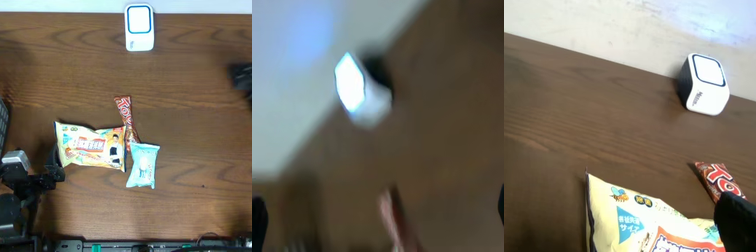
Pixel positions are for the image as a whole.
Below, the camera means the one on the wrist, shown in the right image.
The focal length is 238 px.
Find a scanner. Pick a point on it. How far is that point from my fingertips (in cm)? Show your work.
Where the fingertips would meet: pixel (598, 204), depth: about 9.5 cm
Scanner: pixel (706, 84), depth: about 47.4 cm
Ahead = object depth - fingertip depth = 47.4 - 9.5 = 37.9 cm
Right of the fingertips: about 21.4 cm
Down from the fingertips: about -10.9 cm
Straight-line distance = sqrt(ahead^2 + right^2 + down^2) = sqrt(37.9^2 + 21.4^2 + (-10.9)^2) = 44.9 cm
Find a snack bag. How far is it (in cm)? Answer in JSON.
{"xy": [650, 223], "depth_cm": 20.5}
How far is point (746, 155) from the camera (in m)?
0.43
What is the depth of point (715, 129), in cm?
47.2
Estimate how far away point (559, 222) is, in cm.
23.9
